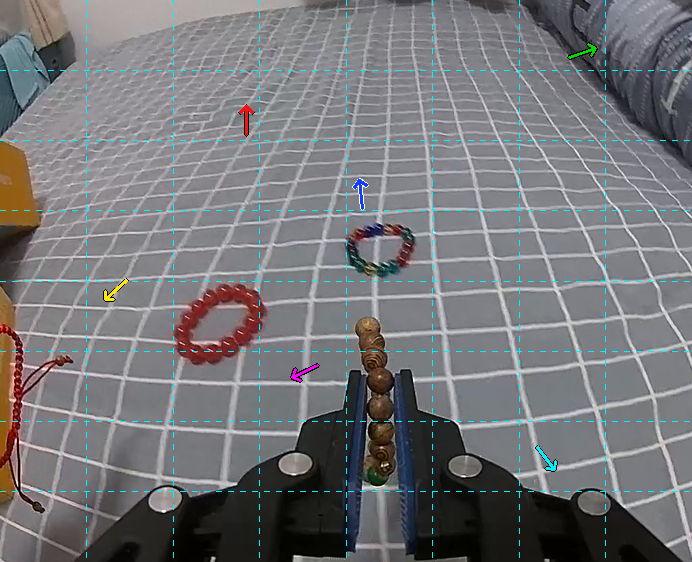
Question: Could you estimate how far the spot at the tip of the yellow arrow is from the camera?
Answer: Roughly 35.8 cm from the viewpoint.

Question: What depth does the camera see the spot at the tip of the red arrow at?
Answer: Around 65.2 cm.

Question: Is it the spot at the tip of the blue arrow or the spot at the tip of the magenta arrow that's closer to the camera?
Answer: Looks like the spot at the tip of the magenta arrow.

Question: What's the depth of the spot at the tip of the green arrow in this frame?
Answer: Its depth is about 57.5 cm.

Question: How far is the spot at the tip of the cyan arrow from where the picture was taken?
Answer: Roughly 21.5 cm from the viewpoint.

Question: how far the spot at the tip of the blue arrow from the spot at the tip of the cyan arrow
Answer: About 34.8 cm, straight-line.

